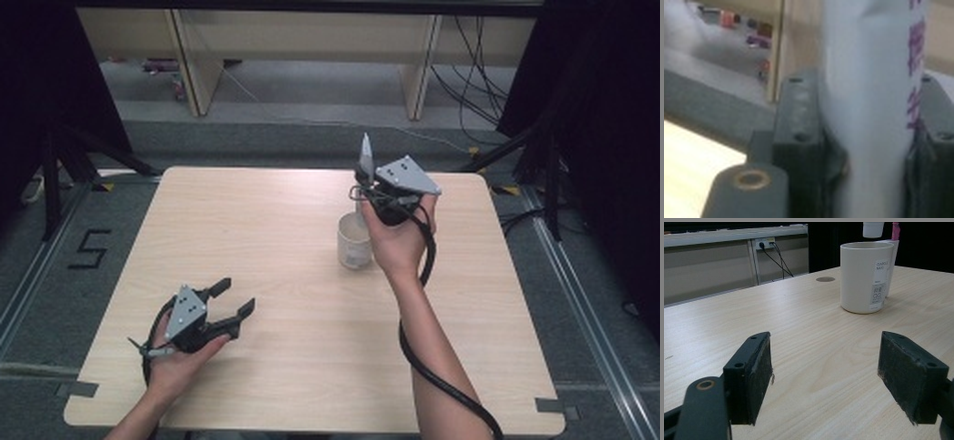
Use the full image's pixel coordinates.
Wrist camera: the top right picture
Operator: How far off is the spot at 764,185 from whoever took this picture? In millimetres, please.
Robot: 70 millimetres.
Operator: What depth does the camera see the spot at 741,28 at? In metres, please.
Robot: 2.478 metres.
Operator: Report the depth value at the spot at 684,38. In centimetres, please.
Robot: 228.8 centimetres.
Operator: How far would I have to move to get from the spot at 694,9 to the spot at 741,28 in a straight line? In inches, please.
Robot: 15.2 inches.
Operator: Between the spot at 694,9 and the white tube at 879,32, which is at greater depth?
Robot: The spot at 694,9.
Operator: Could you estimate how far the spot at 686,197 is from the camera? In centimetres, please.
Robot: 42.7 centimetres.
